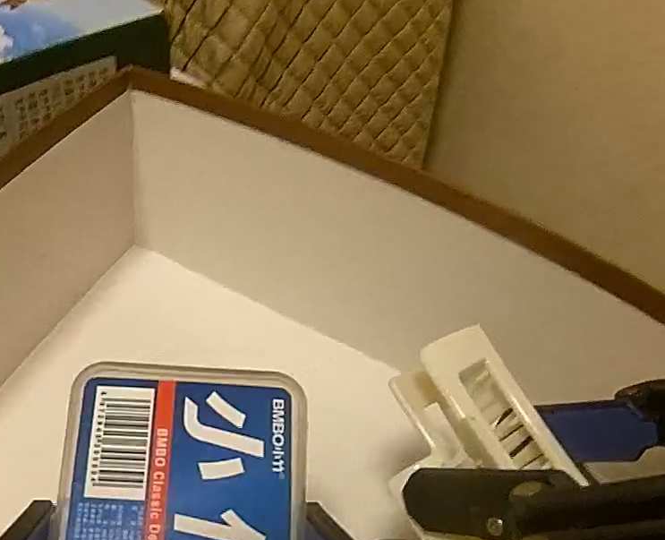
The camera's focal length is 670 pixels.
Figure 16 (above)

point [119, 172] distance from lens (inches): 12.4
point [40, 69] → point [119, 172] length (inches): 2.5
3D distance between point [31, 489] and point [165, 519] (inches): 6.8
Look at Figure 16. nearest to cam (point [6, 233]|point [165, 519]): point [165, 519]
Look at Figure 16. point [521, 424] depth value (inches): 7.6
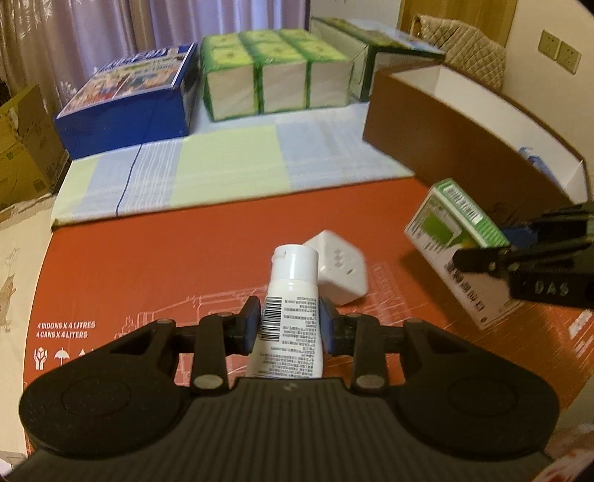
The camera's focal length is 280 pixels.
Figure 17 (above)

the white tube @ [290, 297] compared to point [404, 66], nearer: white tube @ [290, 297]
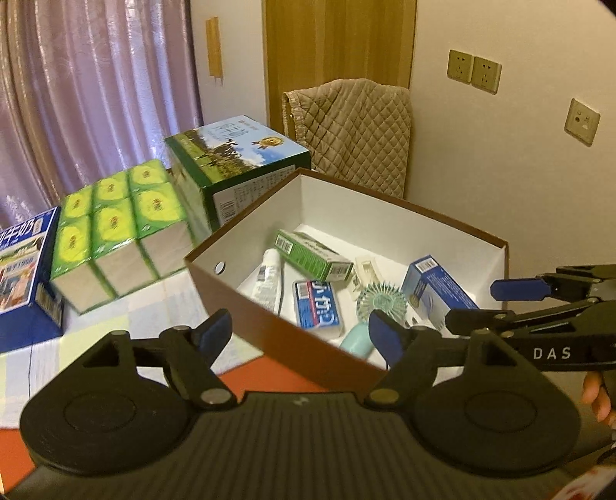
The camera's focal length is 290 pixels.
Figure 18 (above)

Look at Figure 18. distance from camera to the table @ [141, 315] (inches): 14.7
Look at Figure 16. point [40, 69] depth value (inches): 11.1
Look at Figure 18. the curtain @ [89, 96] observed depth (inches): 34.2
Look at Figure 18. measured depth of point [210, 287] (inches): 11.8
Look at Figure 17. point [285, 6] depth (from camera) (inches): 40.7
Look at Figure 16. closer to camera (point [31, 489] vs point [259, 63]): point [31, 489]
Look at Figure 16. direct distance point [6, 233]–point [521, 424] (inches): 8.1
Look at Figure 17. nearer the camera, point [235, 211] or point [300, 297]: point [300, 297]
